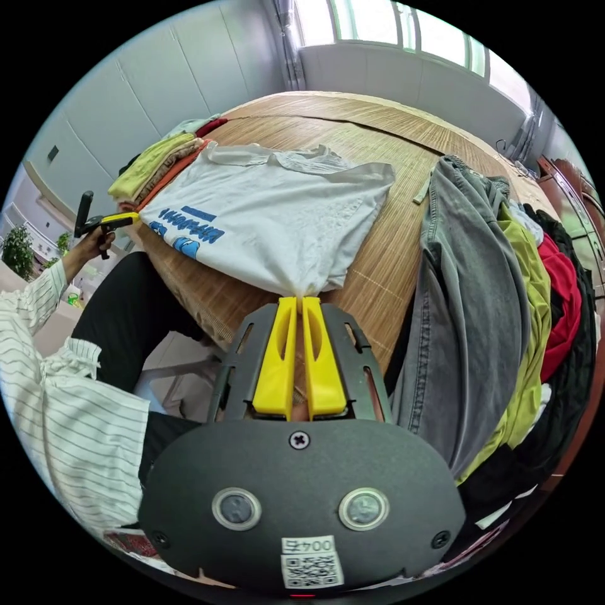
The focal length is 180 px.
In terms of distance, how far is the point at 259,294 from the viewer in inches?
9.32

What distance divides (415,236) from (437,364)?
21.2 cm

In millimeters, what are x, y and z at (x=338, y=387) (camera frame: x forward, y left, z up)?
(66, -14, -32)

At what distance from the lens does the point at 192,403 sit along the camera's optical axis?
2.353ft

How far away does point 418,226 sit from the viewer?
0.834ft

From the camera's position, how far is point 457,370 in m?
0.129

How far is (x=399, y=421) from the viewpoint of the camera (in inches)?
5.93

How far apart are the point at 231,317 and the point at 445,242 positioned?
31.7cm

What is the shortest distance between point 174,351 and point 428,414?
1.102m

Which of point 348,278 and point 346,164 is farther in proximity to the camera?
point 346,164

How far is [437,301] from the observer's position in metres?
0.168

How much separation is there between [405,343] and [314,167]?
14.07 inches

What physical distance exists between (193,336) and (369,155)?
0.905 metres

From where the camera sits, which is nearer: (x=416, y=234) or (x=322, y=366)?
(x=322, y=366)

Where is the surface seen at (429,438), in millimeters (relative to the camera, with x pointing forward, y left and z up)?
(126, -134, -141)

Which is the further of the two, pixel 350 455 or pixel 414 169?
pixel 414 169

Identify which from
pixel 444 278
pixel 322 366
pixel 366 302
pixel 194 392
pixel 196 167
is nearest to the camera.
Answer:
pixel 322 366

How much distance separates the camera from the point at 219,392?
6.3cm

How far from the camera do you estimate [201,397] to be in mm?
720

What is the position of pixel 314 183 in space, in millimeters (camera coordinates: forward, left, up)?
(267, -18, 218)

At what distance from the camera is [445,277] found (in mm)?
157

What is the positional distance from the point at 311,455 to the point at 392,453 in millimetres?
25

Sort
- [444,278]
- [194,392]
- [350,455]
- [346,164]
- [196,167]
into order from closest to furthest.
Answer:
[350,455] → [444,278] → [346,164] → [196,167] → [194,392]
